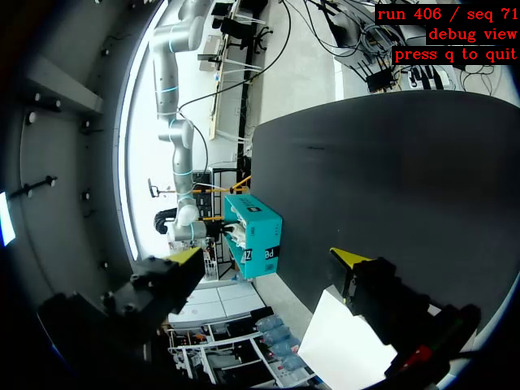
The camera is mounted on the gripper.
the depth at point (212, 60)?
Depth: 2.492 m.
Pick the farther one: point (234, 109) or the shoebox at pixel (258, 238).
Point (234, 109) is further.
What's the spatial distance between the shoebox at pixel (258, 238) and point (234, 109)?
Approximately 3.393 m.
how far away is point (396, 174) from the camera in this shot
0.268 m or so.
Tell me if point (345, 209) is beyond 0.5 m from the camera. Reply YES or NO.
NO
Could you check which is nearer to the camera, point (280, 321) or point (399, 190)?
That would be point (399, 190).
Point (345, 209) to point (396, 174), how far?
That's roughly 0.167 m.
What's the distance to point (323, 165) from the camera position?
About 0.472 m from the camera.
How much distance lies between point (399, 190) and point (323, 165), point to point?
The distance is about 0.240 m.
